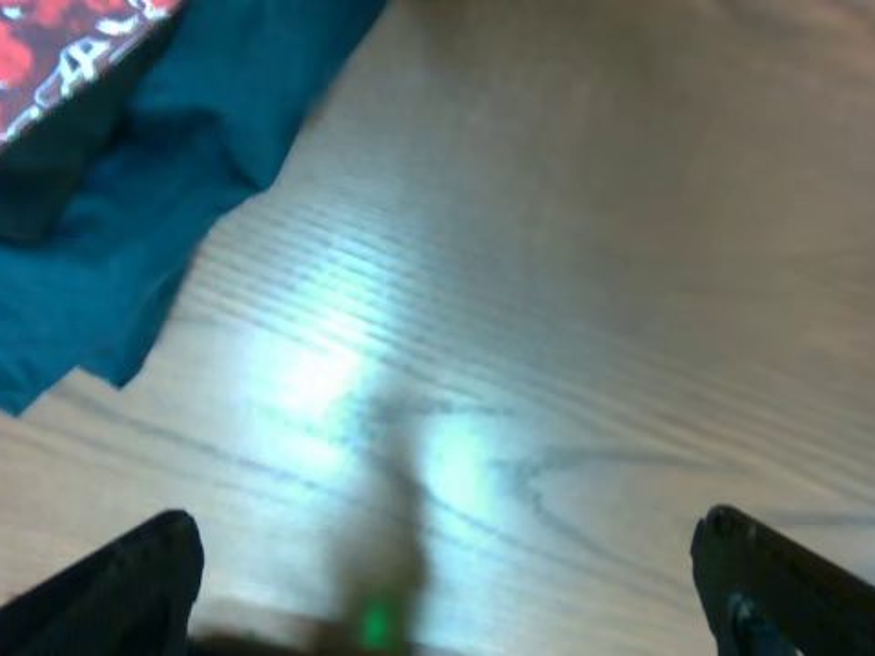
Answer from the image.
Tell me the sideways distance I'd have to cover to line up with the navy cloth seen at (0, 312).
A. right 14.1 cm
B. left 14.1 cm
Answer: B
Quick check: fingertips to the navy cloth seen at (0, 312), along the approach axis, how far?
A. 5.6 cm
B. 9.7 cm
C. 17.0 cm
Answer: B
